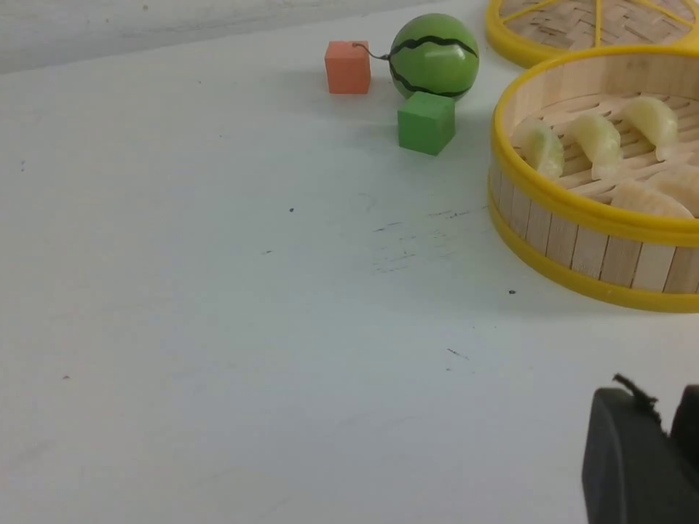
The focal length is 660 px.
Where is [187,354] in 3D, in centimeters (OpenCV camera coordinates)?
(-9.5, 5.5, 39.7)

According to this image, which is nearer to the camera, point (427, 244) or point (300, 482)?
point (300, 482)

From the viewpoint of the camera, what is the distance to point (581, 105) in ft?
1.661

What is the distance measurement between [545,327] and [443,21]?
0.932 feet

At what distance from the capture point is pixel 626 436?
0.312 feet

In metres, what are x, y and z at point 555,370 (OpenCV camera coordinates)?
(0.115, 0.061, 0.361)

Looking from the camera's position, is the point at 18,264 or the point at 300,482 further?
the point at 18,264

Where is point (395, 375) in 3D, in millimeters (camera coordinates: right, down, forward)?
(26, 64, 369)

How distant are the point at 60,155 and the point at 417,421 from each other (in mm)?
406

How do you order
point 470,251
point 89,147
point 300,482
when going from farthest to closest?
1. point 89,147
2. point 470,251
3. point 300,482

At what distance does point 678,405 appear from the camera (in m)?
0.104

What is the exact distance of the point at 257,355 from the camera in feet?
1.281

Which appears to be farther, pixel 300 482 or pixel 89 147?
pixel 89 147

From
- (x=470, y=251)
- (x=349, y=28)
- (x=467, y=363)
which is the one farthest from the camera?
(x=349, y=28)

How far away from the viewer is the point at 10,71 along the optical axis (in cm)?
74.6

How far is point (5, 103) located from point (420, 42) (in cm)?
41.0

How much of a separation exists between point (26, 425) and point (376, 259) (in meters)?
0.225

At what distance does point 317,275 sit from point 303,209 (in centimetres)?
7.4

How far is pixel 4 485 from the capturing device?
0.345 meters

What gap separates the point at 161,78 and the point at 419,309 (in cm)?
41.3

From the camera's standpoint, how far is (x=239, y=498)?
324mm

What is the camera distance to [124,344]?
0.409m

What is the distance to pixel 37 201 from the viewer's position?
0.531m
